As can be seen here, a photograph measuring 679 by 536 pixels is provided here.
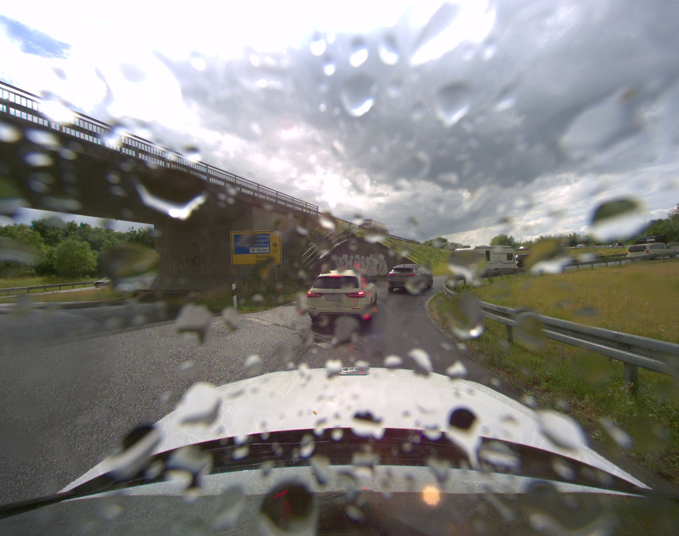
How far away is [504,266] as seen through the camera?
78.1ft

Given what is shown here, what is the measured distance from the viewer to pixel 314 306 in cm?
703

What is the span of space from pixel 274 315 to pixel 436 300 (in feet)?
20.3

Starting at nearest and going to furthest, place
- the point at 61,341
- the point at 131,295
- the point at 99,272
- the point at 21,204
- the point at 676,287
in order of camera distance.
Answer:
the point at 61,341 < the point at 676,287 < the point at 21,204 < the point at 131,295 < the point at 99,272

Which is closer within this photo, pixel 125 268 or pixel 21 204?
pixel 21 204

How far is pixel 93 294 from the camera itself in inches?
935

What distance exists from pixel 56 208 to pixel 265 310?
15764 millimetres

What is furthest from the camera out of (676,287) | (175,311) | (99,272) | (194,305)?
(99,272)

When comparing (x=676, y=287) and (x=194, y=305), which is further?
(x=676, y=287)

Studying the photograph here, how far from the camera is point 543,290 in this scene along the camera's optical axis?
1247 centimetres

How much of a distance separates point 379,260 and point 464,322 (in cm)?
1754

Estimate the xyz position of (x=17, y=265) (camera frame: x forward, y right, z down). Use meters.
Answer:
(42.97, -51.04, -0.34)

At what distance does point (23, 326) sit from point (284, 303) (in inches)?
310

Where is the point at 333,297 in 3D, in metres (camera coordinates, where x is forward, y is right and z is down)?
(6.98, -0.14, 0.77)

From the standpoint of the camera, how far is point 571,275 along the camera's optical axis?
19.0 m

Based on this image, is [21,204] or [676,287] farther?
[21,204]

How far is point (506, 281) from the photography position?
1710cm

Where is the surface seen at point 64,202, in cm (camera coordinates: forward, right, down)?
(1415, -1442, -341)

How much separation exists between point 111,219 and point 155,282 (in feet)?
18.6

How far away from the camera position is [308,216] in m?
25.3

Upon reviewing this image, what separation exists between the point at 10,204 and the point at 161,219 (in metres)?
6.86

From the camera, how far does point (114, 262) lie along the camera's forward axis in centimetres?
5524

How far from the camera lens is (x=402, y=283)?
13892 millimetres
